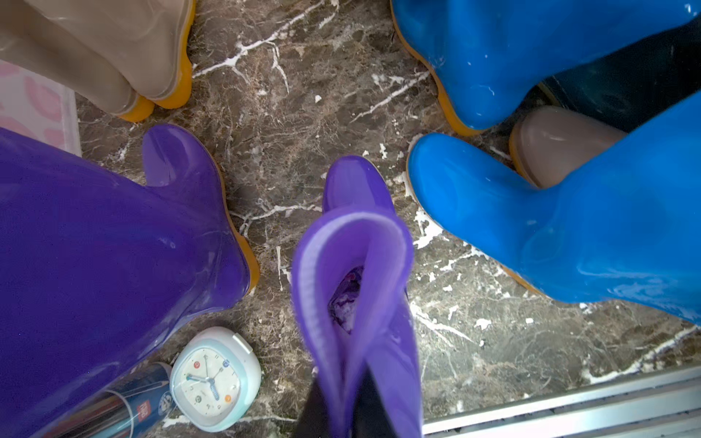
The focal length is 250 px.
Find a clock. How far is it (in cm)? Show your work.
Position in the image: (215, 376)
Edges: (185, 348), (247, 409)
Size in the image = sqrt((247 - 185)^2 + (409 - 348)^2) = 87 px
Real size ≈ 10.2 cm
Distance from the camera = focal length * real size / size in the image = 250 * 10.2 / 87 = 29.3 cm
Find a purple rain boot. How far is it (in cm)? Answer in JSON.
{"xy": [122, 257], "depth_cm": 16.1}
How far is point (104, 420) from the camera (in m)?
0.238
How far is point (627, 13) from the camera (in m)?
0.137
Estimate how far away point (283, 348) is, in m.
0.322
